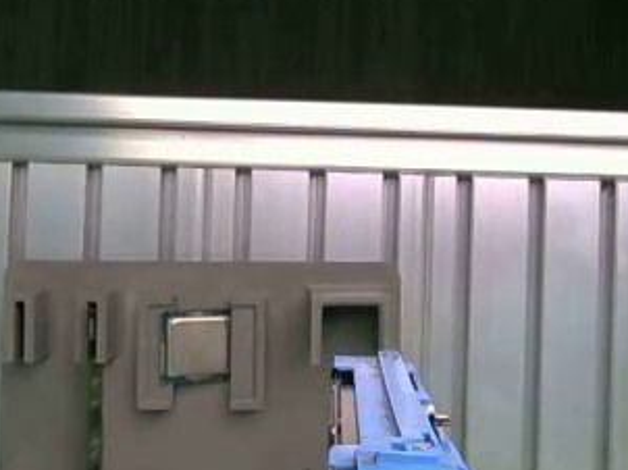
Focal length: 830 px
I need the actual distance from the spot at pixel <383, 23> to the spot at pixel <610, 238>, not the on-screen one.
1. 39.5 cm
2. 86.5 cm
2
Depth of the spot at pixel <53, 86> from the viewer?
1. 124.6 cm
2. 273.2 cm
1
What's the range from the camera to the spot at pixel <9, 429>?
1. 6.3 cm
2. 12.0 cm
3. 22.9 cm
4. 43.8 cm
4
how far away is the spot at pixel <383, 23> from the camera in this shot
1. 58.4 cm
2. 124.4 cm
2
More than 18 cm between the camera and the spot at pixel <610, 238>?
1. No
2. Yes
2
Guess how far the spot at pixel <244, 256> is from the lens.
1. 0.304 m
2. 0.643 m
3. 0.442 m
3
